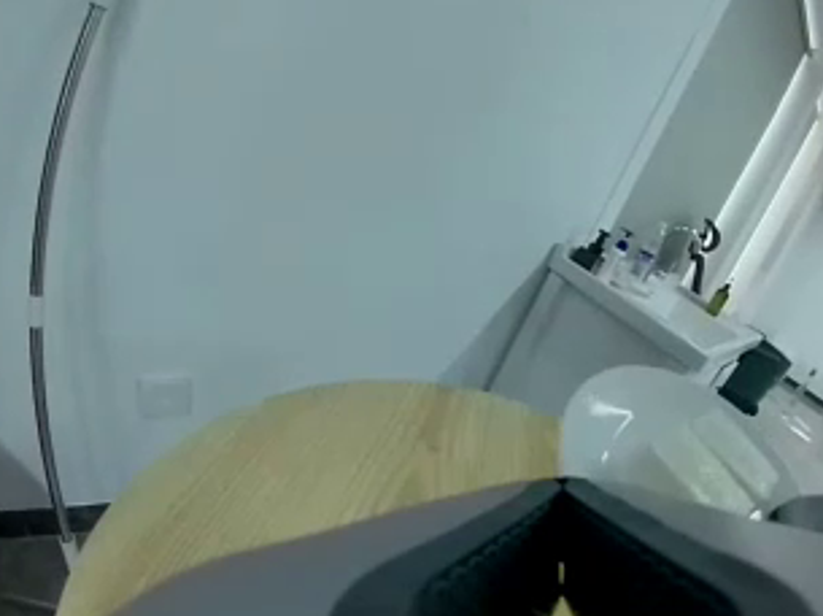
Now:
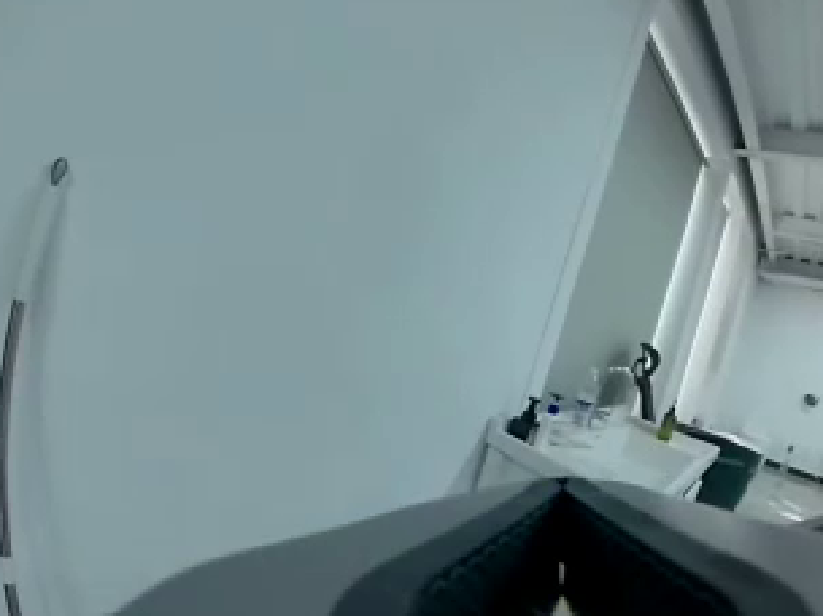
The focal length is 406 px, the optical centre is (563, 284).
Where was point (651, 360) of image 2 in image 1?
[711, 238]
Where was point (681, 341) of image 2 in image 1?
[742, 230]
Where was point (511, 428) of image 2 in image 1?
[575, 256]
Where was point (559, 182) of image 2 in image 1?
[671, 13]
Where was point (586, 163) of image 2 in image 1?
[700, 3]
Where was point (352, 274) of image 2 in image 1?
[454, 45]
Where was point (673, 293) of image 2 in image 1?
[746, 179]
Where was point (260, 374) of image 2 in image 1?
[344, 131]
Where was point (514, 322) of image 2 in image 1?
[598, 149]
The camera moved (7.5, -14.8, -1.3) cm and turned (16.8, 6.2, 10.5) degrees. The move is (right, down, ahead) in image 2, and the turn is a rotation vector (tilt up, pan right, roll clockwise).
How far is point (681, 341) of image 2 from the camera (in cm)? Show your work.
Match in image 1: (742, 230)
Lens distortion: too large to triangulate
Depth: about 281.5 cm
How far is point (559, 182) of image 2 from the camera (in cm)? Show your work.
Match in image 1: (671, 13)
Lens distortion: too large to triangulate
Depth: about 115.9 cm
